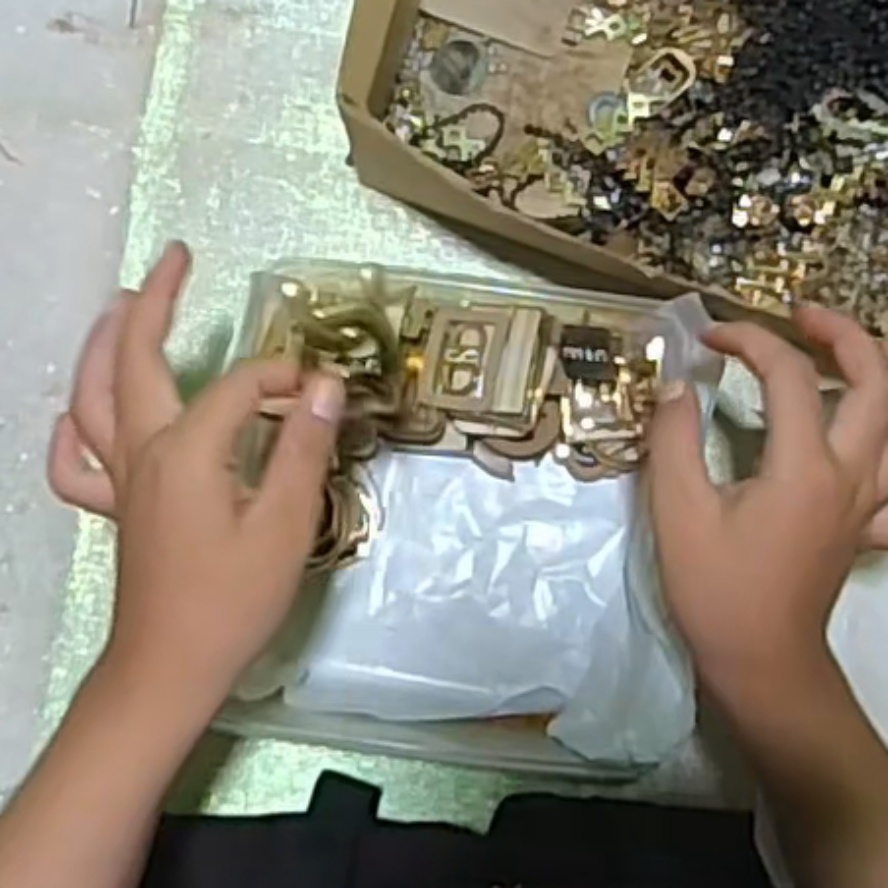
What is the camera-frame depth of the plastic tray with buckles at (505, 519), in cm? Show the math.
Edge pixels: (476, 278), (476, 760)
True size parallel to the image plane ≈ 21.0 cm
Size in the image = 760 - 278 = 482 px
Focal length ≈ 1190 px
Depth = focal length × true size / size in the image = 1190 × 21.0 / 482 = 51.8 cm
